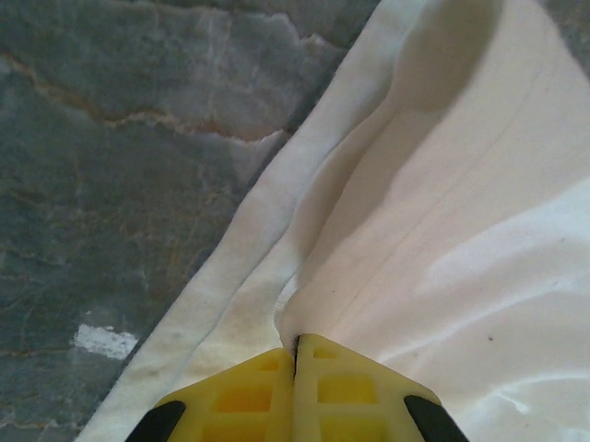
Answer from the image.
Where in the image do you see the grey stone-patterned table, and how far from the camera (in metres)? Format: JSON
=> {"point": [111, 138], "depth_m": 0.066}
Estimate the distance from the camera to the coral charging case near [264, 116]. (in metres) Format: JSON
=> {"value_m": null}
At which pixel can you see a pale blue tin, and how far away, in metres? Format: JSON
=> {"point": null, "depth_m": null}
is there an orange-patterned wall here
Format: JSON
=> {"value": false}
